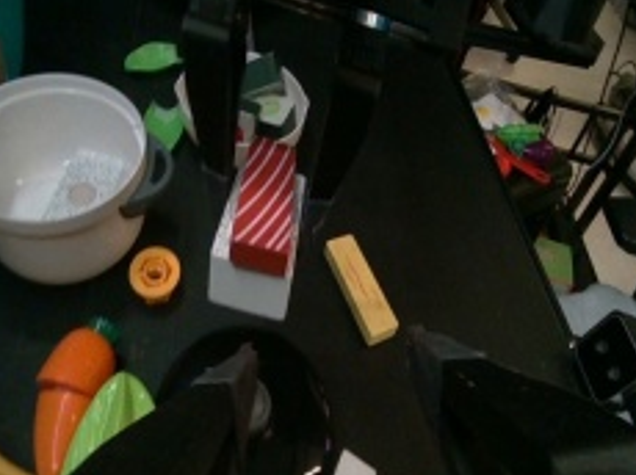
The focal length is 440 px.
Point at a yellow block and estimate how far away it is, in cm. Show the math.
Position in the image: (358, 285)
Edges: (346, 295), (373, 282)
Apparent size = √((373 - 346)² + (295 - 282)²) = 30 px
Real size ≈ 2.5 cm
Depth = focal length × real size / apparent size = 440 × 2.5 / 30 = 36.7 cm
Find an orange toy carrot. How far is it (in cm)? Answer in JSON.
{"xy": [59, 376], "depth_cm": 23.4}
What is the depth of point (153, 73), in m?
0.46
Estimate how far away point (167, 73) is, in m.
0.46
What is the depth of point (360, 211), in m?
0.41
